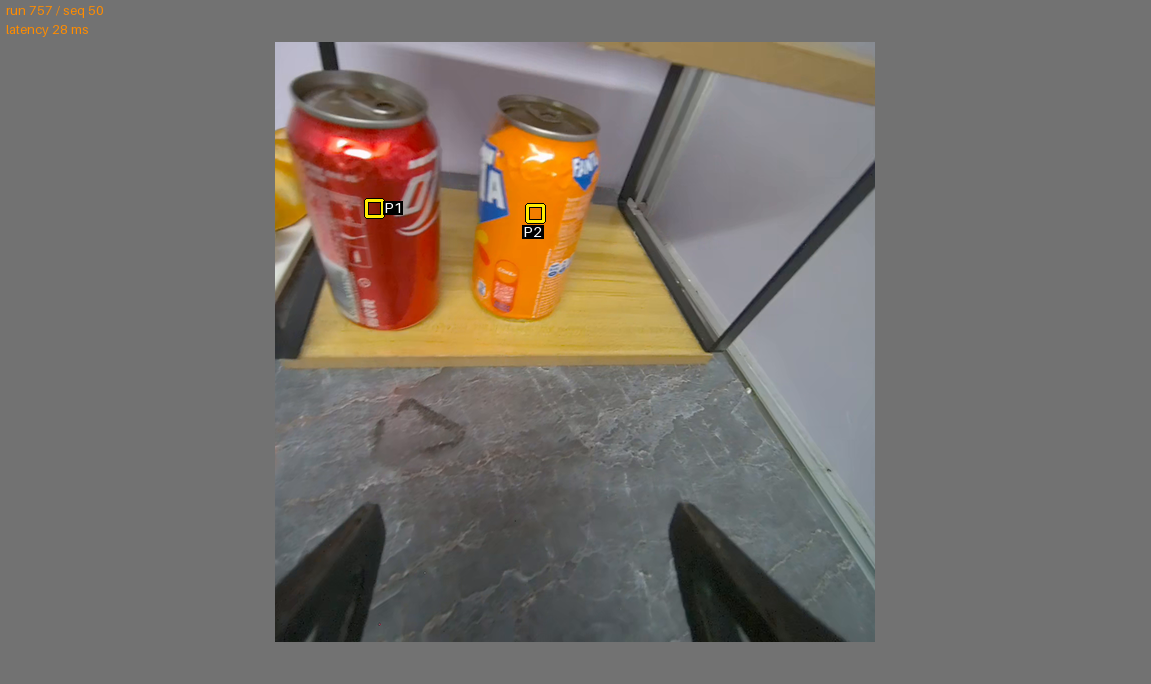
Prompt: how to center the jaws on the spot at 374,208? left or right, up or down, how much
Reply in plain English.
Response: You point straight at the spot at 374,208 after moving 2.6 inches left and 2.6 inches up.

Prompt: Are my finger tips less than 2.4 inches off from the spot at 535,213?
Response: No

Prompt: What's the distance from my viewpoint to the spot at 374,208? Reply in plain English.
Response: The depth at the spot at 374,208 is 5.9 inches.

